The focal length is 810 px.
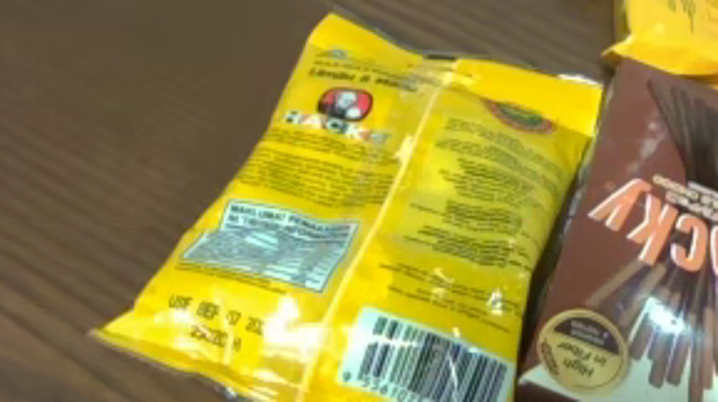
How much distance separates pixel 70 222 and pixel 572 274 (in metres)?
0.16

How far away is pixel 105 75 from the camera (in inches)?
12.10

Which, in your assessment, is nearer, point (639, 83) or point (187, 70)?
point (639, 83)

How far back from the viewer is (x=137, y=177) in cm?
27.8

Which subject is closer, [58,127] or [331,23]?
[58,127]

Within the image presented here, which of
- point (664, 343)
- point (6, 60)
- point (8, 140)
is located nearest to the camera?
point (664, 343)

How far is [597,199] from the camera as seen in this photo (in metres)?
0.25

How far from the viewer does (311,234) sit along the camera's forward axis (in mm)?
235

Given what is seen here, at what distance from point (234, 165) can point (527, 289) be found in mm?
112

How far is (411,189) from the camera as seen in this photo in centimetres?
24.6

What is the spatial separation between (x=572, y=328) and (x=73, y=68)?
0.20 m

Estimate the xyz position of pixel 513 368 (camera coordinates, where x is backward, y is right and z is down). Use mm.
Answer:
(-210, 41, 44)

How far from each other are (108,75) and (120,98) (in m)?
0.01

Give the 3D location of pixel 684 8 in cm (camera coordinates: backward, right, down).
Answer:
(-32.3, 13.6, -8.1)

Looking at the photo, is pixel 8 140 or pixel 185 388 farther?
pixel 8 140

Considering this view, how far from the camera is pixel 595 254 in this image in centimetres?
23.3

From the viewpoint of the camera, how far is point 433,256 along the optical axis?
22.8 centimetres

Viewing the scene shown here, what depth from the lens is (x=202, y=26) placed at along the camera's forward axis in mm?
329

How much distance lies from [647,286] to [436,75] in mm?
110

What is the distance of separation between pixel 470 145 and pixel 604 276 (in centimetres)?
6.2

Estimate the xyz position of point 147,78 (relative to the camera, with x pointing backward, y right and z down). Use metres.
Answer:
(-0.308, -0.077, -0.045)

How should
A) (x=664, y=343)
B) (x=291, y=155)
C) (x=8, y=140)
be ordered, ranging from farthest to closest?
(x=8, y=140) > (x=291, y=155) > (x=664, y=343)

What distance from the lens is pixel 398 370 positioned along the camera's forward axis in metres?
0.21
